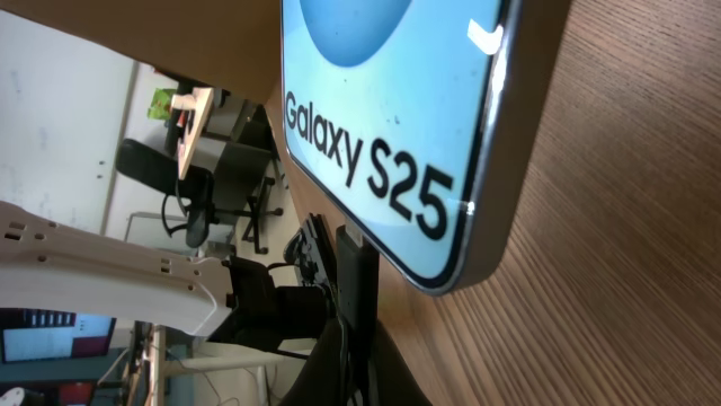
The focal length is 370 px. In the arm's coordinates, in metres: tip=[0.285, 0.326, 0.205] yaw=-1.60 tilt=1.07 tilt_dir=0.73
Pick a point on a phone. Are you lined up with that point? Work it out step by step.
Phone: at (417, 77)
Going straight down, the gripper lands at: (632, 316)
Gap right in the image ≈ 0.053 m, after correcting for the viewing angle (in raw pixels, the point is left of the landing spot)
Gap up in the image ≈ 0.037 m
Image right, in the arm's axes = (cos(yaw), sin(yaw)) = (cos(-1.60), sin(-1.60)) = (-0.029, -1.000)
Image up, in the arm's axes = (-sin(yaw), cos(yaw)) = (1.000, -0.029)
Move = gap right × image right + gap up × image up = 0.053 × (-0.029, -1.000) + 0.037 × (1.000, -0.029) = (0.035, -0.054) m
Goal = tip + move = (0.285, 0.326) + (0.035, -0.054) = (0.320, 0.272) m
Length of the move = √(0.035² + (-0.054)²) = 0.064 m
Lined up (within 0.02 m)? 0.064 ≥ 0.02, so no
